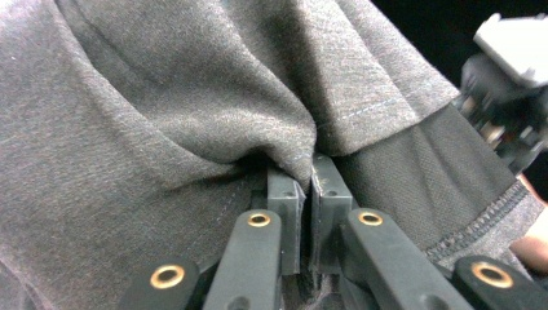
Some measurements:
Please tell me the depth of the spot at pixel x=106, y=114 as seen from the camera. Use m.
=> Approximately 0.092m.
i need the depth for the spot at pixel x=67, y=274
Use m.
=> Approximately 0.092m.
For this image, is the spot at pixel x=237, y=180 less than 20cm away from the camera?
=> Yes.
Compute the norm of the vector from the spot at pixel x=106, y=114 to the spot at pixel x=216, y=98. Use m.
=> Approximately 0.036m.
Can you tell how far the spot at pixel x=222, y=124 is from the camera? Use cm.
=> Approximately 9.1cm.
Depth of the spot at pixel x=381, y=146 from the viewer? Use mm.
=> Approximately 95mm.
